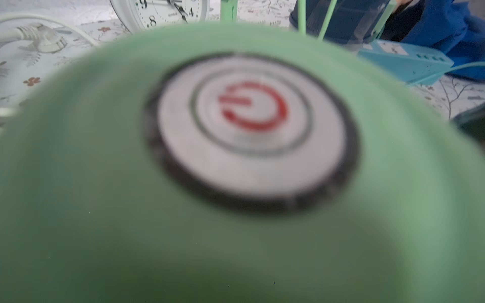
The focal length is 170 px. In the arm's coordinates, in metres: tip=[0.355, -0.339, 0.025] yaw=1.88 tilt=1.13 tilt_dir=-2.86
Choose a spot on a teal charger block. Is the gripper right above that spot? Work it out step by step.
Teal charger block: at (410, 61)
Where the gripper would land: (230, 246)
Offset right in the picture ≈ 0.237 m
Offset up in the picture ≈ 0.205 m
Picture right, in the arm's axes = (cos(yaw), sin(yaw)) = (cos(1.88), sin(1.88)) = (-0.304, 0.953)
Picture up, in the arm's axes = (-sin(yaw), cos(yaw)) = (-0.953, -0.304)
Move = offset right · picture right + offset up · picture up = 0.237 · (-0.304, 0.953) + 0.205 · (-0.953, -0.304) = (-0.267, 0.164) m
Target = tip + move = (0.355, -0.339) + (-0.267, 0.164) = (0.088, -0.175) m
Distance to move = √((-0.267)² + 0.164²) = 0.313 m
Lined up (within 0.02 m)? 0.313 ≥ 0.02, so no
